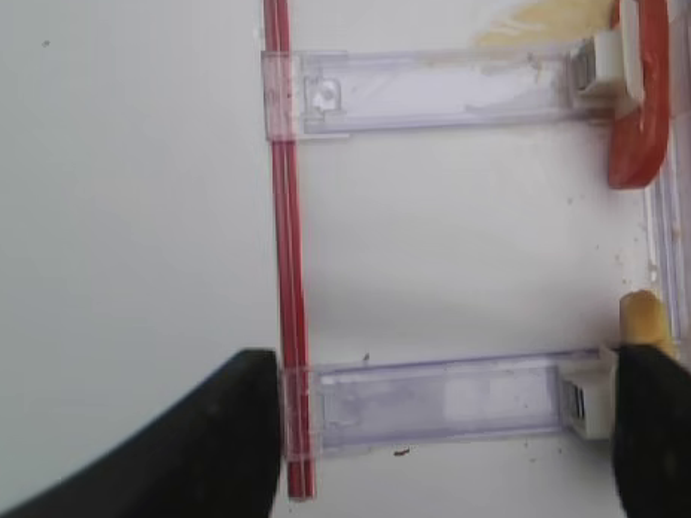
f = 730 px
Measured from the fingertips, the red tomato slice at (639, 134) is 189 mm away.
